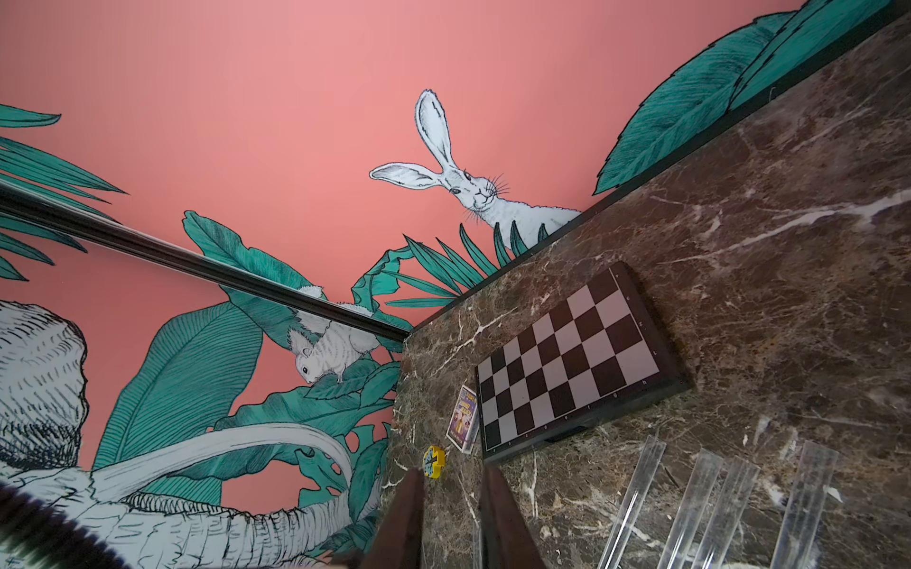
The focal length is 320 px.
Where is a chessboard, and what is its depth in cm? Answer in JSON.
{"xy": [586, 366], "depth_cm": 36.5}
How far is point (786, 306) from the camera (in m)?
0.26
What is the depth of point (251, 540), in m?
0.62
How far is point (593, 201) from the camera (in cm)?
50.1
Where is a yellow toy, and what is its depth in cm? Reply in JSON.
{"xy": [434, 457], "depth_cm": 58.0}
